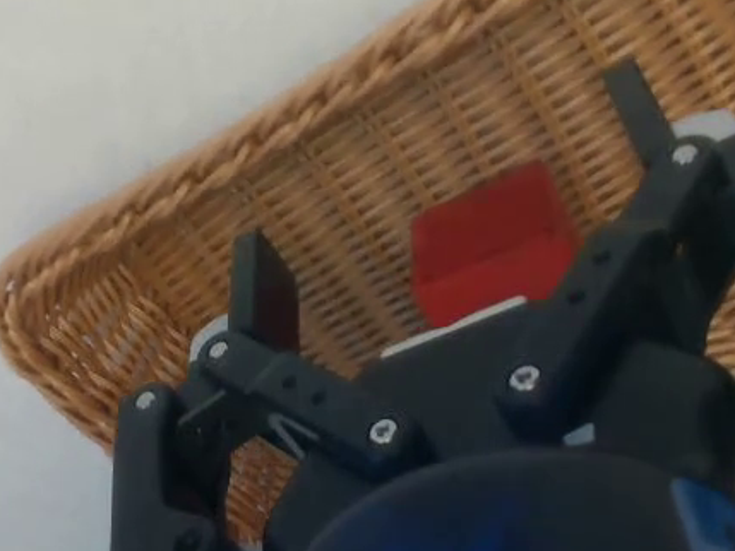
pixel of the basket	[175, 248]
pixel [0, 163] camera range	15.5 inches.
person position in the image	Not in view.
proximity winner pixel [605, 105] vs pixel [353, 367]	Pixel [605, 105].
